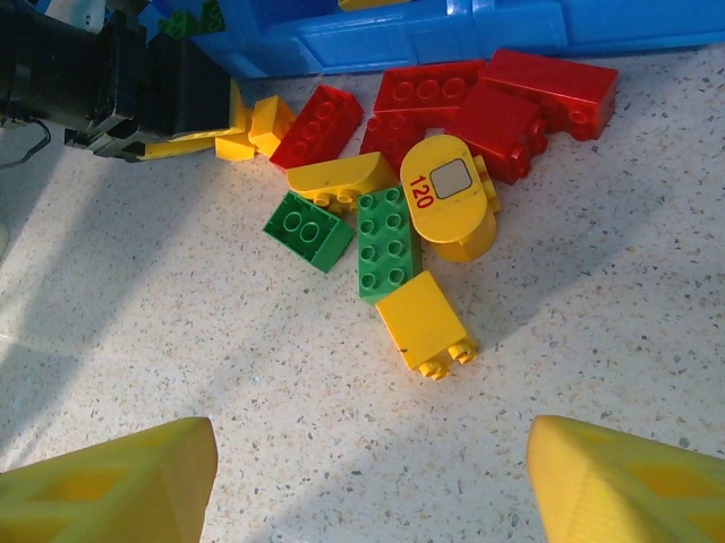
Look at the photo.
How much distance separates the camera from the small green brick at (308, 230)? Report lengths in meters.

approx. 0.271 meters

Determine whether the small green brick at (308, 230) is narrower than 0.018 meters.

no

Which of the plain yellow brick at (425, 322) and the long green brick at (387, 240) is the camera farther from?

the long green brick

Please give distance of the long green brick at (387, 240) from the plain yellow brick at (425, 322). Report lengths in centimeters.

approx. 5.8 centimeters

